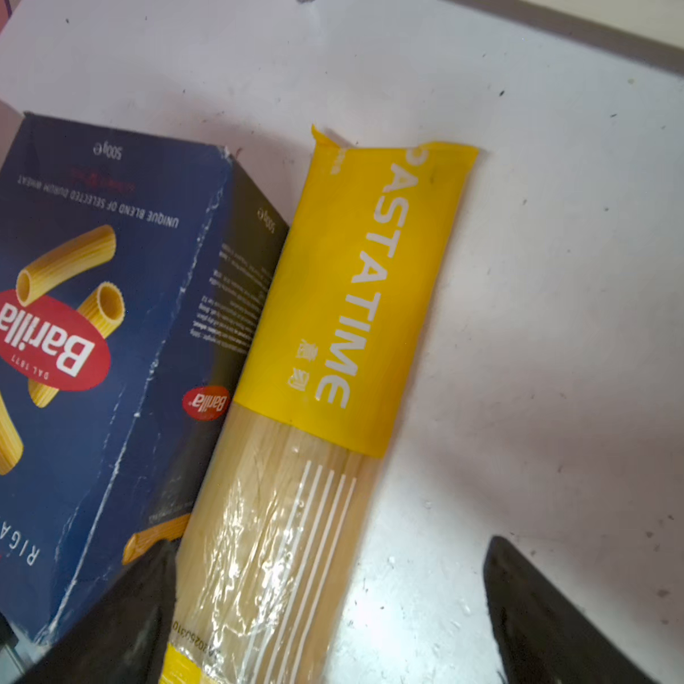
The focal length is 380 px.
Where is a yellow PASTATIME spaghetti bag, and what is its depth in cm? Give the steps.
Position in the image: (267, 552)
Endpoints: (236, 390), (390, 436)
Size in the image = sqrt((390 - 236)^2 + (436 - 390)^2) = 161 px
Physical size ≈ 7.7 cm
Distance = focal length * physical size / size in the image = 380 * 7.7 / 161 = 18.2 cm
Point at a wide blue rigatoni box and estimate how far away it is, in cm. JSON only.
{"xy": [47, 461], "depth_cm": 16.4}
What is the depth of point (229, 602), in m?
0.171
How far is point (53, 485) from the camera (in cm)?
16.1
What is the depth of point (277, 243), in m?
0.205
